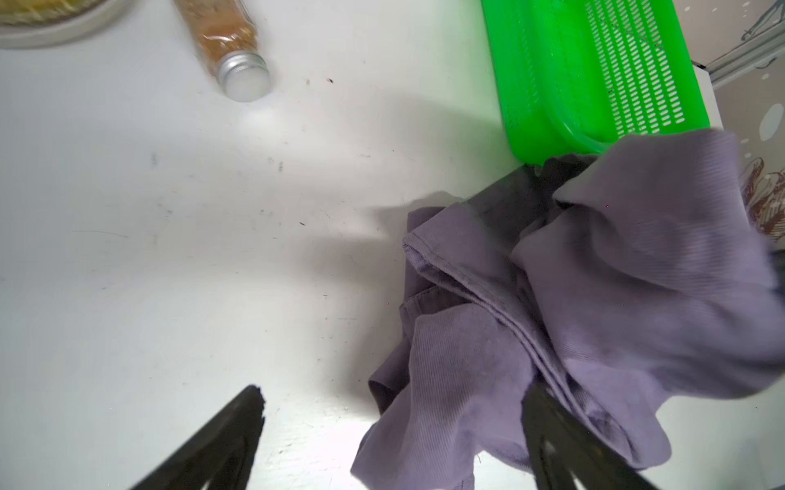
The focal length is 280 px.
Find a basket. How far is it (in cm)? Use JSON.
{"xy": [593, 65], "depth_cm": 43.9}
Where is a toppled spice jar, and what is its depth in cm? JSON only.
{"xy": [222, 27], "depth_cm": 22.0}
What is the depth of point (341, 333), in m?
0.247
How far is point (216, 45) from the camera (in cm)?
22.1
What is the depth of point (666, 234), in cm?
12.7
